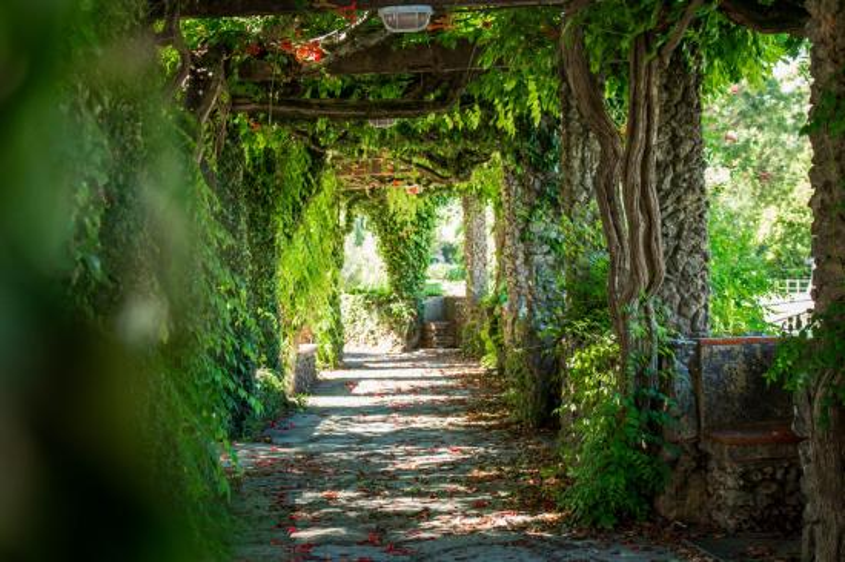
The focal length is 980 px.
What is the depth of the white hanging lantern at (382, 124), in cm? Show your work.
Endpoints: (368, 122), (396, 122)
Physical size ≈ 28.2 cm
Size in the image = 396 - 368 = 28 px
Depth = focal length * physical size / size in the image = 980 * 28.2 / 28 = 987.0 cm
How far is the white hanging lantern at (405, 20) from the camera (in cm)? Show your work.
Endpoints: (378, 14), (433, 12)
Physical size ≈ 32.4 cm
Size in the image = sqrt((433 - 378)^2 + (14 - 12)^2) = 55 px
Depth = focal length * physical size / size in the image = 980 * 32.4 / 55 = 577.3 cm
